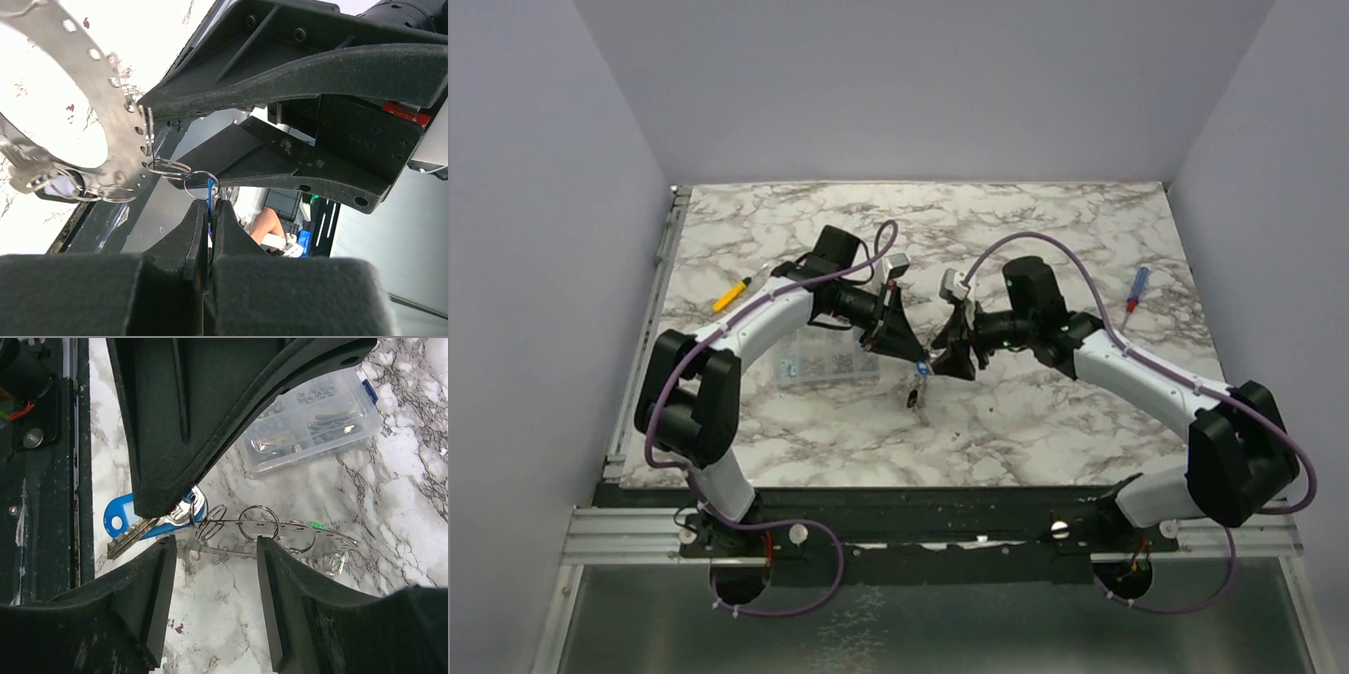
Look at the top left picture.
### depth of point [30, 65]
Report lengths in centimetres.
Maybe 21.3 centimetres.

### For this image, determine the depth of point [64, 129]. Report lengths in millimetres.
Maybe 264 millimetres.

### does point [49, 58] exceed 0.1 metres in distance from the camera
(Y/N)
Y

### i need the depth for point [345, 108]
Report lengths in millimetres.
About 141 millimetres.

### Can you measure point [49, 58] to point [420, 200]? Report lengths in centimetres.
approx 345.6 centimetres

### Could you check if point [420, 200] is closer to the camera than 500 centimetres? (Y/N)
Y

